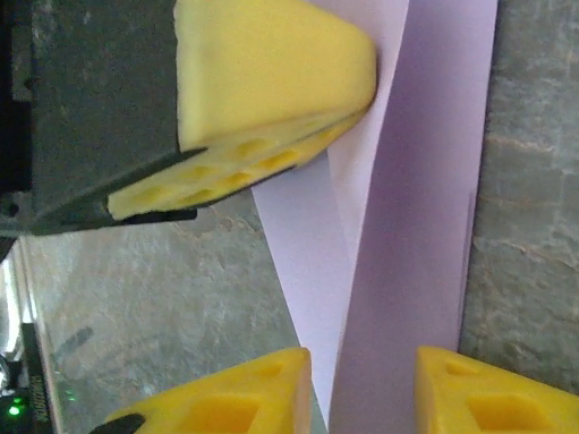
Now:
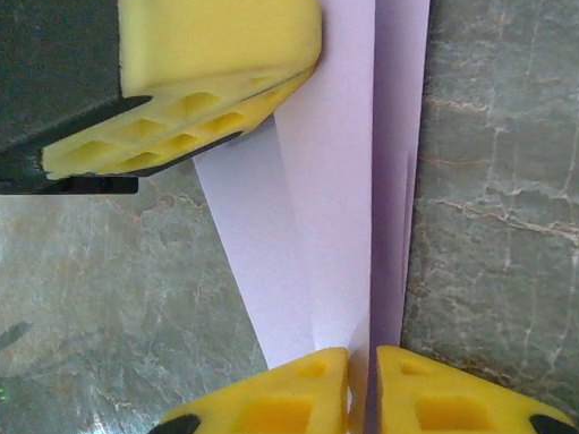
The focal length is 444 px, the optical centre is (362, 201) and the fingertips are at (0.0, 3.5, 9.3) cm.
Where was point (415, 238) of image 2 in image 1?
[475, 278]
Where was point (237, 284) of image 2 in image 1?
[289, 312]
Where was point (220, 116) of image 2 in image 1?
[274, 155]
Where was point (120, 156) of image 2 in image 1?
[179, 195]
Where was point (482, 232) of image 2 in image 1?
[548, 278]
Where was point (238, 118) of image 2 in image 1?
[292, 155]
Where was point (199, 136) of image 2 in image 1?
[254, 173]
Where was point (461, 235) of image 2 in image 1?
[526, 278]
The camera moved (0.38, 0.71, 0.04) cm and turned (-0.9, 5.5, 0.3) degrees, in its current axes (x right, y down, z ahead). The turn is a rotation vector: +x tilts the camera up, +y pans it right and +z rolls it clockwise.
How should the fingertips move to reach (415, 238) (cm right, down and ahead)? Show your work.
In image 1: (475, 278)
Lens distortion: small
With the camera's turn undone = (475, 278) rotated by (0.9, -5.5, -0.3) degrees = (431, 269)
Disparity in y = 269 - 238 = 31 px
Pixels from centre = 269 - 201 = 68 px
Depth = (focal length × move down - pixels from centre × move ahead) / disparity = (444 × 0.71 - 68 × 0.04) / 31 = (315.24 - 2.72) / 31 = 312.52 / 31 = 10.1 cm
Right of the camera = (x - centre x) × depth / focal length = (415 - 362) × 10.1 / 444 = 1.2 cm
Down from the camera = (y - centre y) × depth / focal length = (238 - 201) × 10.1 / 444 = 0.8 cm
From the fingertips = (right, down, depth) - fingertips = (1.2, 0.8, 10.1) - (0.0, 3.5, 9.3) = (1.2, -2.7, 0.8) cm
Between the fingers? no
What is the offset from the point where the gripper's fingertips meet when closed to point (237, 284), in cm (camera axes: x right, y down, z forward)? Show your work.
In image 1: (289, 312)
Lens distortion: small
With the camera's turn undone = (289, 312) rotated by (0.9, -5.5, -0.3) degrees = (245, 307)
Disparity in y = 307 - 284 = 23 px
Pixels from centre = 307 - 201 = 106 px
Depth = (focal length × move down - pixels from centre × move ahead) / disparity = (444 × 0.71 - 106 × 0.04) / 23 = (315.24 - 4.24) / 23 = 311 / 23 = 13.5 cm
Right of the camera = (x - centre x) × depth / focal length = (237 - 362) × 13.5 / 444 = -3.8 cm
Down from the camera = (y - centre y) × depth / focal length = (284 - 201) × 13.5 / 444 = 2.5 cm
From the fingertips = (right, down, depth) - fingertips = (-3.8, 2.5, 13.5) - (0.0, 3.5, 9.3) = (-3.8, -1.0, 4.2) cm
Between the fingers? no
